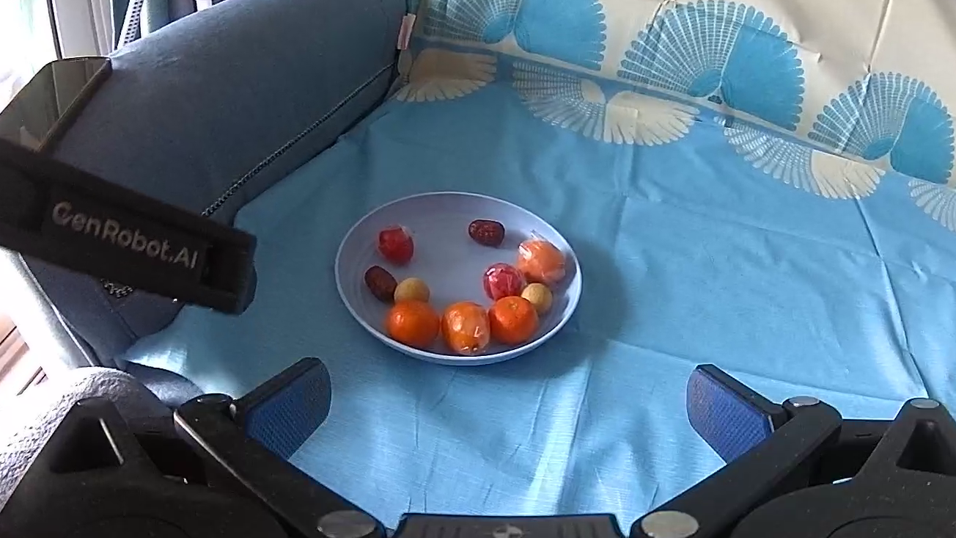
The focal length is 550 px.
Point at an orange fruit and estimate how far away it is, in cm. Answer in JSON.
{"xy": [410, 323], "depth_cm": 37.7}
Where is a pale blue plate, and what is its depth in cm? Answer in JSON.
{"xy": [451, 263], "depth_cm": 46.8}
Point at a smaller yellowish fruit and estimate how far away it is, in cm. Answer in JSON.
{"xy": [537, 293], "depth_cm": 42.5}
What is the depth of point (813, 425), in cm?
7.9
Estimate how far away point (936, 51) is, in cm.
60.2
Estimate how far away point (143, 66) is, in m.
0.38
